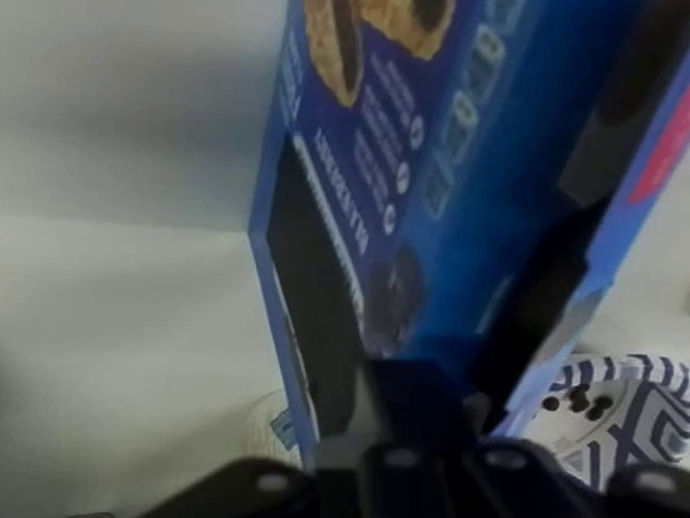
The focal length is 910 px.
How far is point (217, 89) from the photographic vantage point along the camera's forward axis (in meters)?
0.304

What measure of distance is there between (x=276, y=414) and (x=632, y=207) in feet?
0.874

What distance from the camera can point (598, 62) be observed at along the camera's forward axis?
15.7cm

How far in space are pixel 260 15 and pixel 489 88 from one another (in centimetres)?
14.4

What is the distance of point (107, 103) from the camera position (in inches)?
11.60

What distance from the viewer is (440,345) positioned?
19.2 centimetres

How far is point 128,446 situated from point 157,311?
0.291 feet

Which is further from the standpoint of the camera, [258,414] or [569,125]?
[258,414]

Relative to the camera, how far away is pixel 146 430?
1.342ft

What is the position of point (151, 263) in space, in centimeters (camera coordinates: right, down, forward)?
(-7.4, 0.2, 34.4)

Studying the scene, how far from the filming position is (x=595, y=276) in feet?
0.561

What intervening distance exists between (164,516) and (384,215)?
0.371ft

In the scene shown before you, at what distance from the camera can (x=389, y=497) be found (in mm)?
115

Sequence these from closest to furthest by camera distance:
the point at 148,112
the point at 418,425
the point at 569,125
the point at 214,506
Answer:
the point at 214,506 < the point at 418,425 < the point at 569,125 < the point at 148,112

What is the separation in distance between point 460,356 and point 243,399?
0.236 m

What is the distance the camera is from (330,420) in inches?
9.56

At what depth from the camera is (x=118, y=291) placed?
1.144 feet

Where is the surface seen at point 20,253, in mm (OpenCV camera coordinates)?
(-119, -2, 323)

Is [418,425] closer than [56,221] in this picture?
Yes

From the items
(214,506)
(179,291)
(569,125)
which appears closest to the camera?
(214,506)

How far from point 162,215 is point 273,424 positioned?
0.123 metres

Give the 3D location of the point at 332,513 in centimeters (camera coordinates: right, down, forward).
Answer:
(-0.2, 3.5, 12.3)
